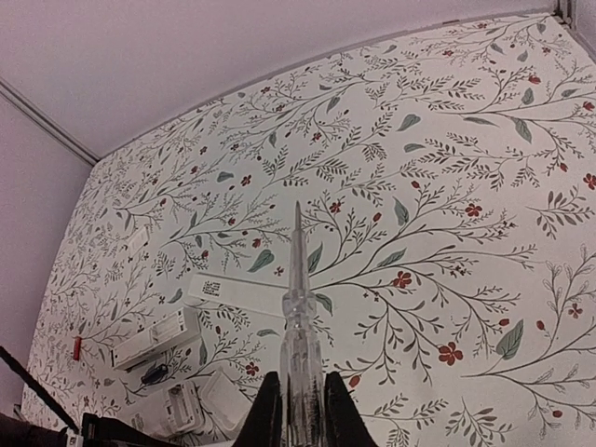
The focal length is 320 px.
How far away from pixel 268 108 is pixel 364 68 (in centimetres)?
15.9

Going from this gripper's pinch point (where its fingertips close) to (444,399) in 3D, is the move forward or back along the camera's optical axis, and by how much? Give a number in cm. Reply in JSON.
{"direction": "forward", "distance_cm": 10.2}

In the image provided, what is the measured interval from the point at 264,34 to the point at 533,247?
19.75 inches

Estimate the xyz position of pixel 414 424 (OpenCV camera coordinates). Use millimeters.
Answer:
(87, 153, 196)

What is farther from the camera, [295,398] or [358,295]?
[358,295]

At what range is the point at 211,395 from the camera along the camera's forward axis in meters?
0.280

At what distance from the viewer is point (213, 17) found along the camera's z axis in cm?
45.1

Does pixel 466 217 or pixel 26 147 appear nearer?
pixel 466 217

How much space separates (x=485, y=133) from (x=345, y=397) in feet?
1.014

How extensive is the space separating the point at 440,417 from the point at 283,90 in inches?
18.76

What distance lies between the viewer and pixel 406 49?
40.1 cm

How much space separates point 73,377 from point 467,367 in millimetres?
574

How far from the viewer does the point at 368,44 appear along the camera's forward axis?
44.7cm

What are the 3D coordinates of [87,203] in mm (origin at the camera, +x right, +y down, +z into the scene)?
(-531, -45, 673)

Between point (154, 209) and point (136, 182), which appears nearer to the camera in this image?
point (154, 209)

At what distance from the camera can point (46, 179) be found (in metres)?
0.681

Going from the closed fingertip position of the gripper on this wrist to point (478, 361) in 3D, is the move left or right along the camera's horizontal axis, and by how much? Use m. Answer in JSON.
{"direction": "right", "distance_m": 0.133}

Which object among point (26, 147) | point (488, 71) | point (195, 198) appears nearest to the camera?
point (488, 71)

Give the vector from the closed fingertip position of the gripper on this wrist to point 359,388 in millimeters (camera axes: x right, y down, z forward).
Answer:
(47, 83, 136)

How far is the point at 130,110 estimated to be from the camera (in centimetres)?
64.8

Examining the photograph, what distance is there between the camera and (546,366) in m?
0.169

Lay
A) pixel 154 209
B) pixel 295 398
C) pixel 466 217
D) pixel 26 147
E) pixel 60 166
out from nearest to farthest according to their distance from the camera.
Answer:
pixel 295 398 → pixel 466 217 → pixel 154 209 → pixel 26 147 → pixel 60 166

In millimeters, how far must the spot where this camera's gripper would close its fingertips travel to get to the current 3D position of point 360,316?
176

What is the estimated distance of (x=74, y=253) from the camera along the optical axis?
58.4 cm

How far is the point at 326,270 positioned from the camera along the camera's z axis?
29.7 cm

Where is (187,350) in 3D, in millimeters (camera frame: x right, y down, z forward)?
(-126, 145, 324)

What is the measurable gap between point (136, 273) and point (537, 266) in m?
0.497
